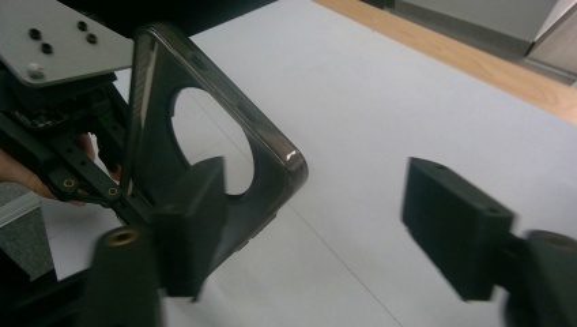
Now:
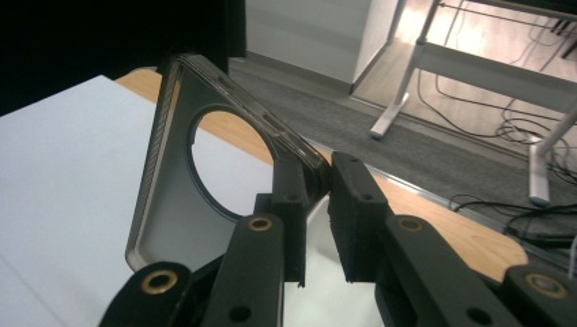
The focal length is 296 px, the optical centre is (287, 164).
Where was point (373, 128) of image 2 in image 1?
hidden
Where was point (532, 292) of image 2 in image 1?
on the gripper
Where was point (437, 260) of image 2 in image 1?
on the gripper
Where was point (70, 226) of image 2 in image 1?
[297, 131]
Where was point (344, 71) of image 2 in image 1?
[527, 26]
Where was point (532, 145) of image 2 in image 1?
out of view
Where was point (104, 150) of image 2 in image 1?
[315, 63]
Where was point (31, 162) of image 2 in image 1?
[250, 68]
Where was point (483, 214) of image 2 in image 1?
out of view
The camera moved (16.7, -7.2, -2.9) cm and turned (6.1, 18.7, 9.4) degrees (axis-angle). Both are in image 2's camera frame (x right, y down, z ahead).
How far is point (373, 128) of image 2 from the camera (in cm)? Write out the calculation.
In image 1: hidden, so can't triangulate
Estimated depth ≈ 153.2 cm
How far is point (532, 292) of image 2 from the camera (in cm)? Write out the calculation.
In image 1: it moves with the camera, so can't triangulate
Estimated depth ≈ 5.3 cm
